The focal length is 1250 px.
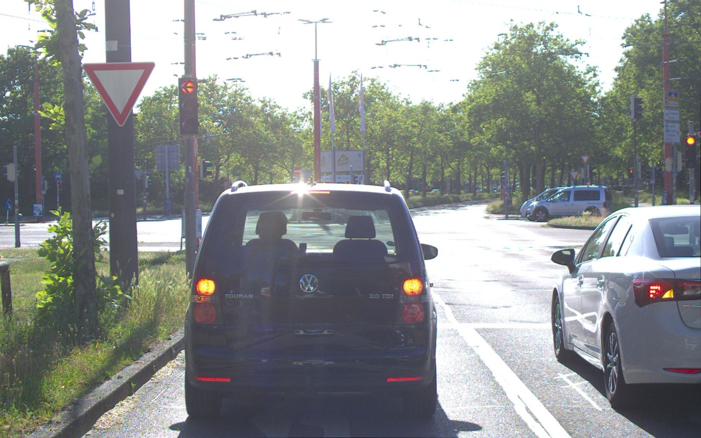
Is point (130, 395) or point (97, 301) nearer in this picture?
point (130, 395)

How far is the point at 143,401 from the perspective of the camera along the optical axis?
30.7 ft

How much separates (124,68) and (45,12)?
2394 mm

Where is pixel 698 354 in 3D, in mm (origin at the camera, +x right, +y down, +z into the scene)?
(2267, 902, 8100)

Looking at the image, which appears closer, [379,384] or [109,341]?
[379,384]

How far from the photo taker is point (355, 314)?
809 centimetres

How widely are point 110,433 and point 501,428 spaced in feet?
8.50

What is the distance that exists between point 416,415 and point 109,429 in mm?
2031

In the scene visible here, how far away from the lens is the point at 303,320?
798 centimetres

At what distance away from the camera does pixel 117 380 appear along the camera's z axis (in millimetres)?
9625

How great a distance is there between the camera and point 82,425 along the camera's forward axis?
7711 mm

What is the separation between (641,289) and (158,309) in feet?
22.0

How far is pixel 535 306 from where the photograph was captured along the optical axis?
17.8 meters

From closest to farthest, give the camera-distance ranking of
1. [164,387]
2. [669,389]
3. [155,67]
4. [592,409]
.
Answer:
[669,389], [592,409], [164,387], [155,67]

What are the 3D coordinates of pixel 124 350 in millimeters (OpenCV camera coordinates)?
(-1965, 1192, 10992)

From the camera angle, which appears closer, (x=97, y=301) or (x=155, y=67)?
(x=97, y=301)

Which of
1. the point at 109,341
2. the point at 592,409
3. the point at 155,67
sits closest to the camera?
the point at 592,409

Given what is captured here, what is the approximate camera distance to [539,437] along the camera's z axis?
8057 mm

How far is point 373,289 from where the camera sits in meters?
7.97

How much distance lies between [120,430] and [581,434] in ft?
9.90

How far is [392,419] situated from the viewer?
8475mm

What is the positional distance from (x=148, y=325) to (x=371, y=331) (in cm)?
549

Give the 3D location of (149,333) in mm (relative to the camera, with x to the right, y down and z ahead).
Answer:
(-1966, 1173, 12398)
